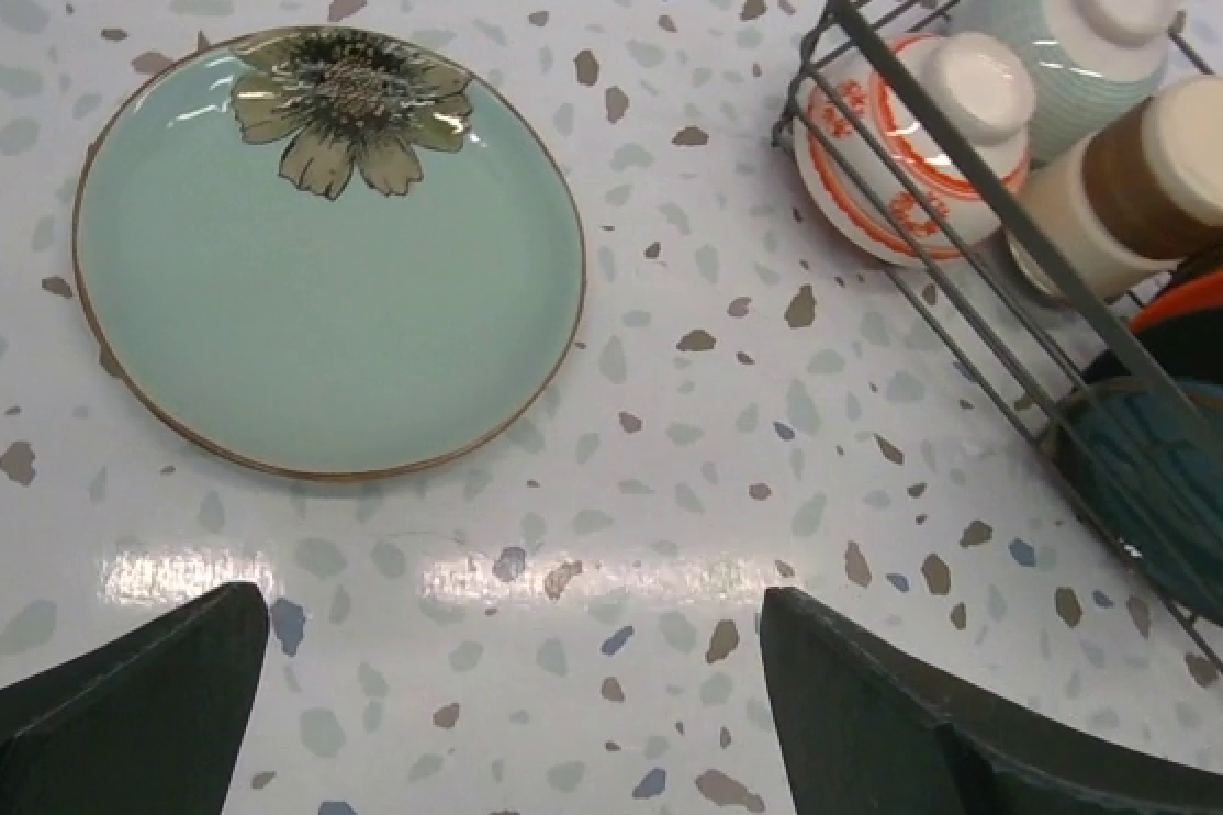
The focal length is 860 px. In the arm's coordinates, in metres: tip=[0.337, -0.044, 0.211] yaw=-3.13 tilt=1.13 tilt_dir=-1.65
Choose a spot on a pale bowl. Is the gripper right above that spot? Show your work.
Pale bowl: pixel (1072, 16)
Spot straight below the gripper: (434, 661)
Error right in the picture ≈ 0.280 m
Error up in the picture ≈ 0.291 m
Picture right, in the arm's axes = (cos(yaw), sin(yaw)) = (cos(-3.13), sin(-3.13)) = (-1.000, -0.012)
Picture up, in the arm's axes = (-sin(yaw), cos(yaw)) = (0.012, -1.000)
Move = error right * picture right + error up * picture up = 0.280 * (-1.000, -0.012) + 0.291 * (0.012, -1.000) = (-0.277, -0.294) m
New position = tip + move = (0.337, -0.044) + (-0.277, -0.294) = (0.060, -0.338) m
Distance to move = sqrt((-0.277)^2 + (-0.294)^2) = 0.404 m
Lined up (within 0.02 m)? 0.404 >= 0.02, so no
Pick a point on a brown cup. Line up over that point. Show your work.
Brown cup: pixel (1149, 194)
Spot straight below the gripper: (434, 661)
Error right in the picture ≈ 0.279 m
Error up in the picture ≈ 0.183 m
Picture right, in the arm's axes = (cos(yaw), sin(yaw)) = (cos(-3.13), sin(-3.13)) = (-1.000, -0.012)
Picture up, in the arm's axes = (-sin(yaw), cos(yaw)) = (0.012, -1.000)
Move = error right * picture right + error up * picture up = 0.279 * (-1.000, -0.012) + 0.183 * (0.012, -1.000) = (-0.277, -0.186) m
New position = tip + move = (0.337, -0.044) + (-0.277, -0.186) = (0.060, -0.230) m
Distance to move = sqrt((-0.277)^2 + (-0.186)^2) = 0.334 m
Lined up before moving (within 0.02 m)? 0.334 >= 0.02, so no
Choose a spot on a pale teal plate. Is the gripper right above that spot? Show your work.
Pale teal plate: pixel (330, 251)
Spot straight below the gripper: (434, 661)
Error right in the picture ≈ -0.050 m
Error up in the picture ≈ 0.167 m
Picture right, in the arm's axes = (cos(yaw), sin(yaw)) = (cos(-3.13), sin(-3.13)) = (-1.000, -0.012)
Picture up, in the arm's axes = (-sin(yaw), cos(yaw)) = (0.012, -1.000)
Move = error right * picture right + error up * picture up = -0.050 * (-1.000, -0.012) + 0.167 * (0.012, -1.000) = (0.052, -0.166) m
New position = tip + move = (0.337, -0.044) + (0.052, -0.166) = (0.389, -0.210) m
Distance to move = sqrt(0.052^2 + (-0.166)^2) = 0.174 m
Lined up (within 0.02 m)? 0.174 >= 0.02, so no
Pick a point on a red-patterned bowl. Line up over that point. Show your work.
Red-patterned bowl: pixel (896, 148)
Spot straight below the gripper: (434, 661)
Error right in the picture ≈ 0.183 m
Error up in the picture ≈ 0.210 m
Picture right, in the arm's axes = (cos(yaw), sin(yaw)) = (cos(-3.13), sin(-3.13)) = (-1.000, -0.012)
Picture up, in the arm's axes = (-sin(yaw), cos(yaw)) = (0.012, -1.000)
Move = error right * picture right + error up * picture up = 0.183 * (-1.000, -0.012) + 0.210 * (0.012, -1.000) = (-0.180, -0.212) m
New position = tip + move = (0.337, -0.044) + (-0.180, -0.212) = (0.157, -0.256) m
Distance to move = sqrt((-0.180)^2 + (-0.212)^2) = 0.278 m
Lined up before moving (within 0.02 m)? 0.278 >= 0.02, so no
